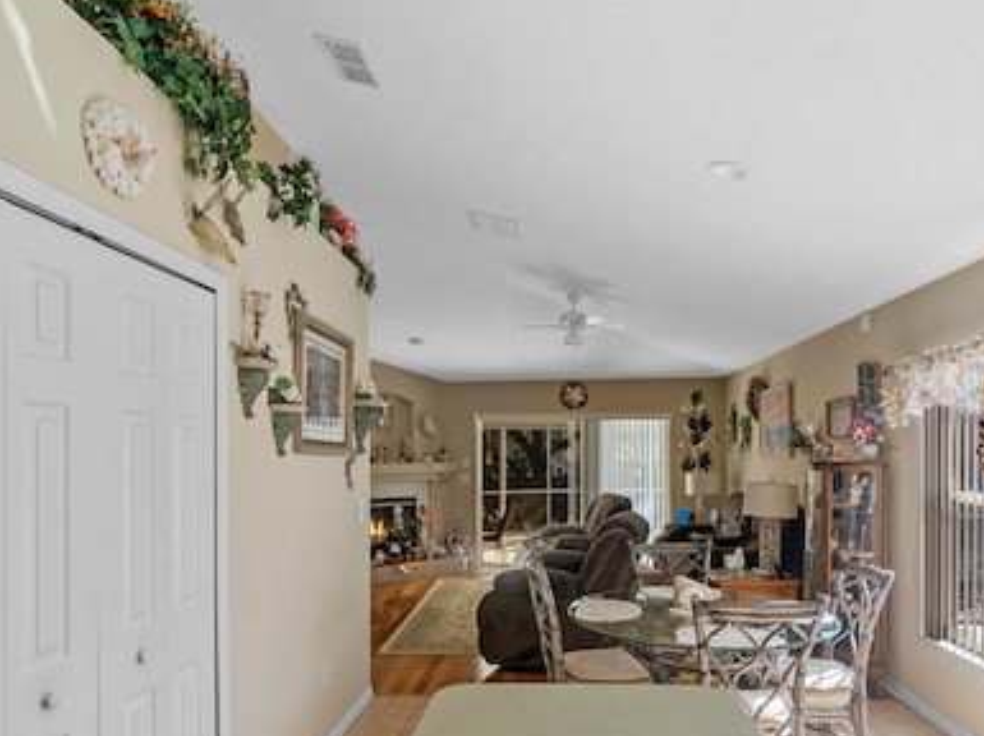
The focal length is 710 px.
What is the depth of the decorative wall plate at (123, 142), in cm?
177.6
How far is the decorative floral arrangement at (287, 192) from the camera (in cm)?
290.8
